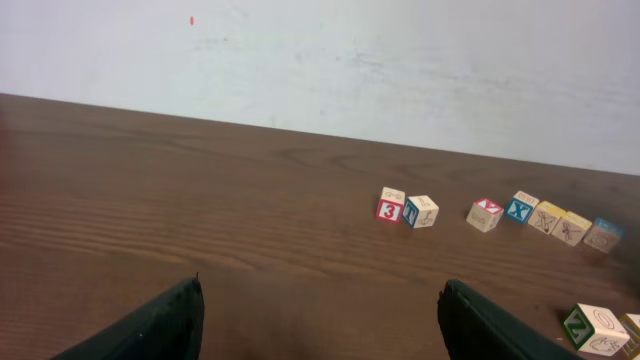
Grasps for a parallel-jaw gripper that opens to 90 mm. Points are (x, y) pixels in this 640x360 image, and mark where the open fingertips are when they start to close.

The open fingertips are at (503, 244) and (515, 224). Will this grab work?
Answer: No

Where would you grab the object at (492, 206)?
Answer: [[464, 213], [494, 231]]

